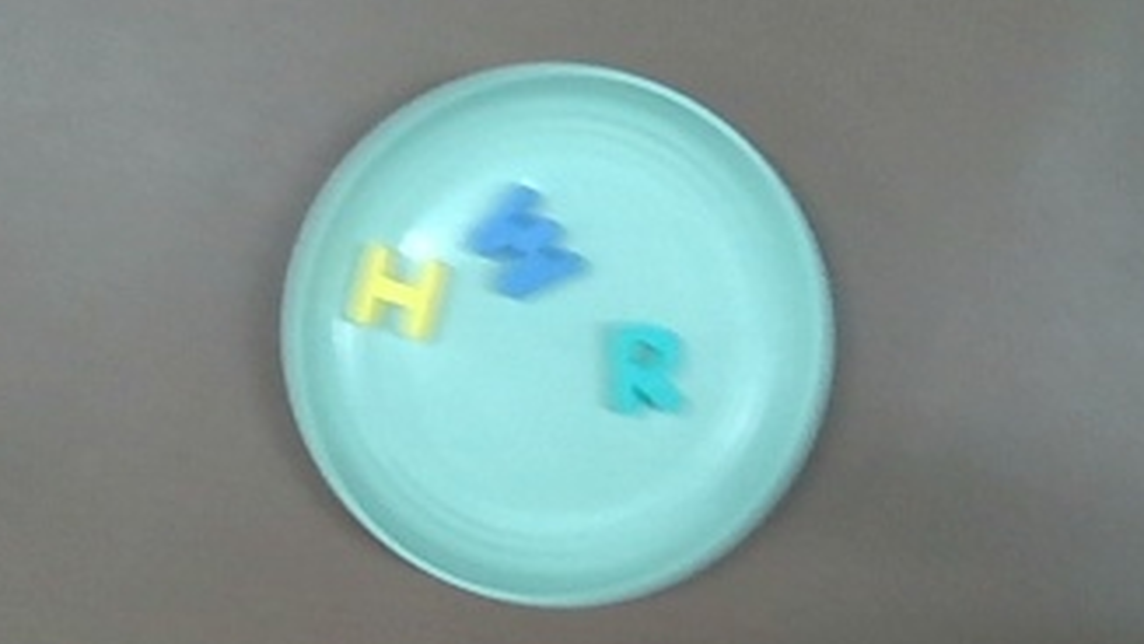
<question>Does the pale mint plate located at (x=561, y=320) measure wider than 49 centimetres across? (yes/no)</question>
<answer>no</answer>
<question>I'd like the distance from the camera to the pale mint plate located at (x=561, y=320). In centimeters, please.</question>
<answer>52.4 centimetres</answer>
